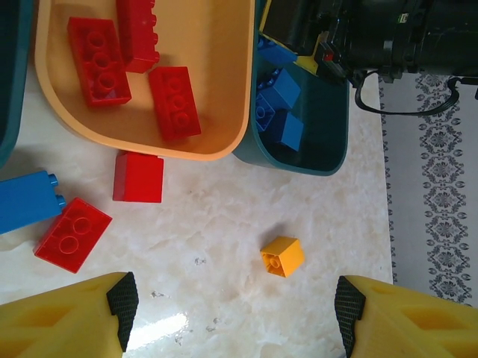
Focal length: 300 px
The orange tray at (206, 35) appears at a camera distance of 0.309 m.
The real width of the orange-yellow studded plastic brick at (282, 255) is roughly 0.051 m.
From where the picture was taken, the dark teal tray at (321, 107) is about 0.393 m away.
